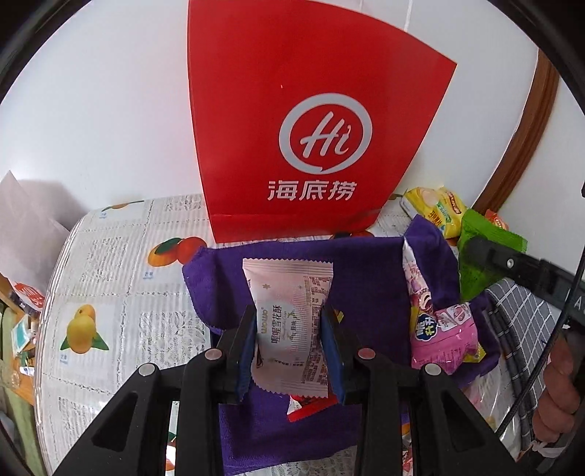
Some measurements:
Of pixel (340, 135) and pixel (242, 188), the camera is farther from pixel (242, 188).
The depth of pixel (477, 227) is 5 inches.
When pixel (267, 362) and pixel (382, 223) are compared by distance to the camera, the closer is pixel (267, 362).
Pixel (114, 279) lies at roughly 9 inches from the camera.
